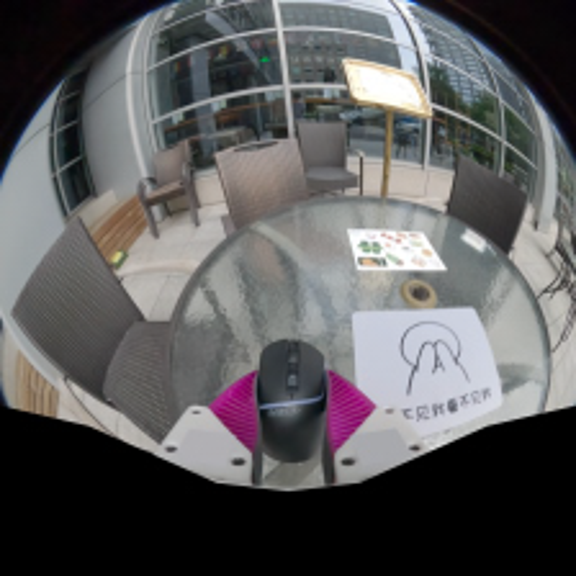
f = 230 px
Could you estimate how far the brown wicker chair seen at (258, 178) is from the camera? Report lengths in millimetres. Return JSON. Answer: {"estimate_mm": 1154}
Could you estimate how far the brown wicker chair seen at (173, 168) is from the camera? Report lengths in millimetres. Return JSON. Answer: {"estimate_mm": 2222}
